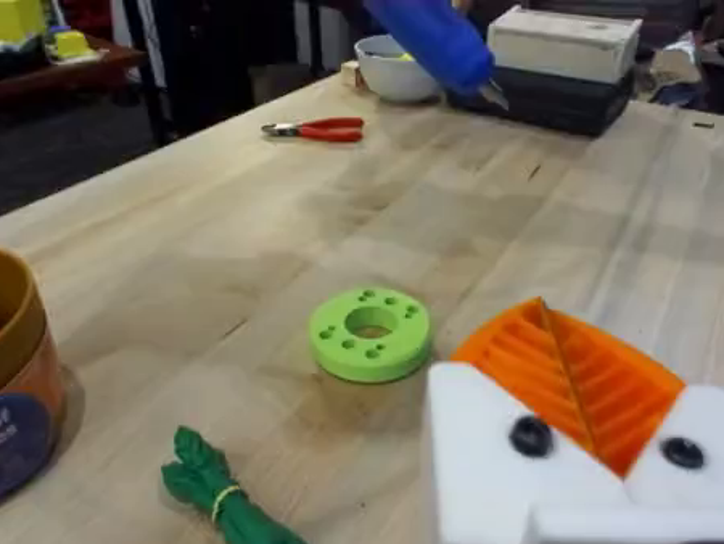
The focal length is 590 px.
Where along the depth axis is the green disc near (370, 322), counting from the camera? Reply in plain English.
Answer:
The green disc near (370, 322) sits 44.2 cm from the camera.
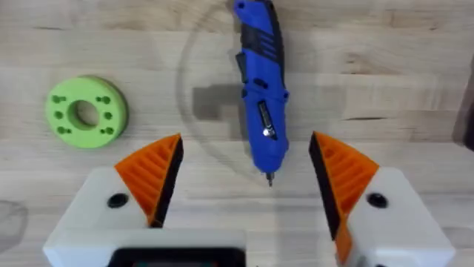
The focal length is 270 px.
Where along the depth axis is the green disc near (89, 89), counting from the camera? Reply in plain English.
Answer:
The green disc near (89, 89) sits 31.7 cm from the camera.
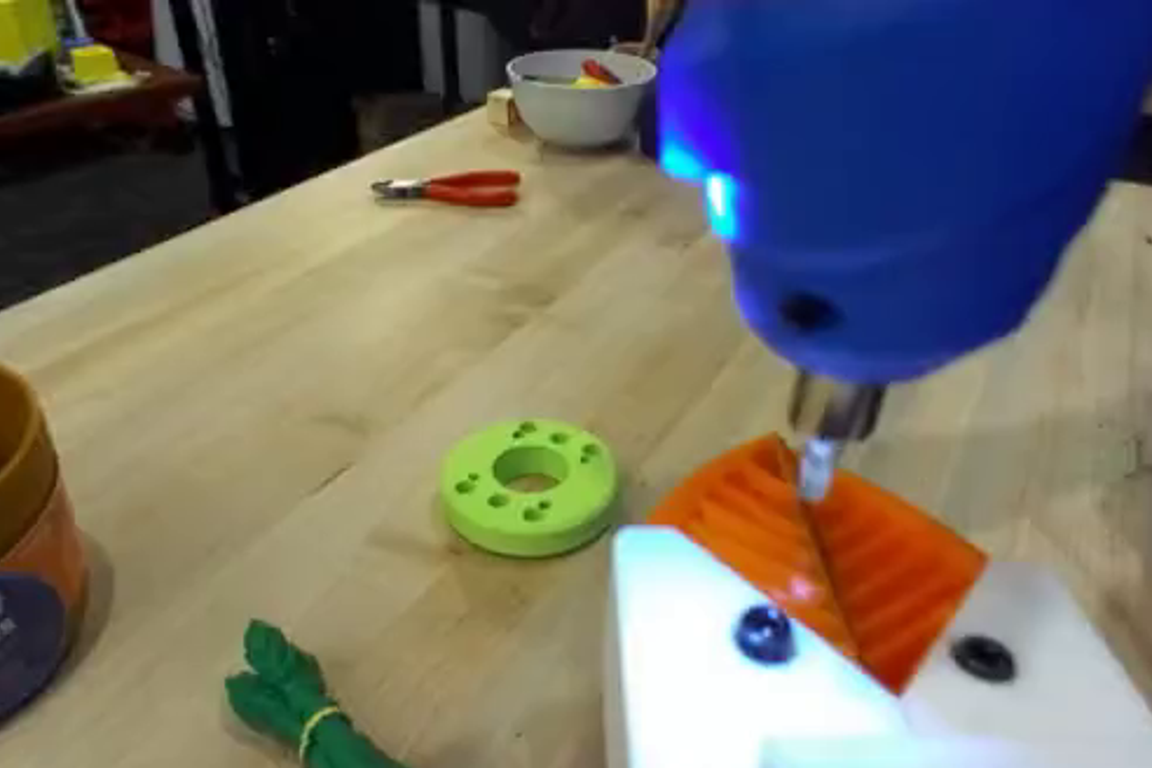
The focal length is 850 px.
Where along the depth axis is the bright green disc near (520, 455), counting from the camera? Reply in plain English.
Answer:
The bright green disc near (520, 455) sits 43.9 cm from the camera.
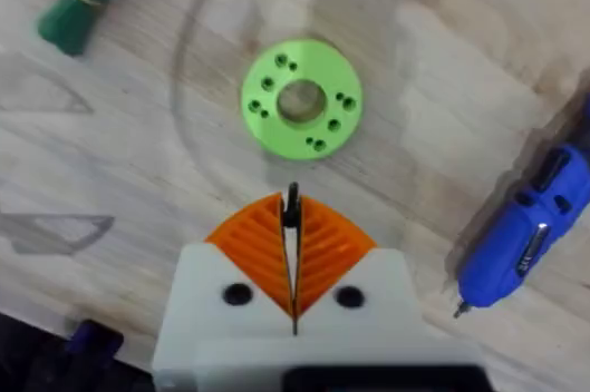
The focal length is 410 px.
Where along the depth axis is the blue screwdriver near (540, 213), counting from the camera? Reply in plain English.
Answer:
The blue screwdriver near (540, 213) sits 31.9 cm from the camera.
